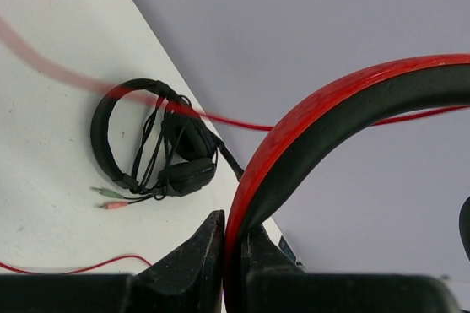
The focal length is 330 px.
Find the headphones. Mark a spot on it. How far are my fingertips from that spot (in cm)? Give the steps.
Where the fingertips would meet: pixel (235, 219), depth ≈ 14.9 cm
Headphones: pixel (191, 138), depth ≈ 49.9 cm
Forward = object depth - fingertip depth = 49.9 - 14.9 = 35.0 cm
Right of the fingertips ≈ -8.0 cm
Down from the fingertips ≈ -8.2 cm
Total distance = √(forward² + right² + down²) = √(35.0² + (-8.0)² + (-8.2)²) = 36.8 cm
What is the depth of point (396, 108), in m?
0.102
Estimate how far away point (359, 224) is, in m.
0.731
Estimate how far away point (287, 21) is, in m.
0.456
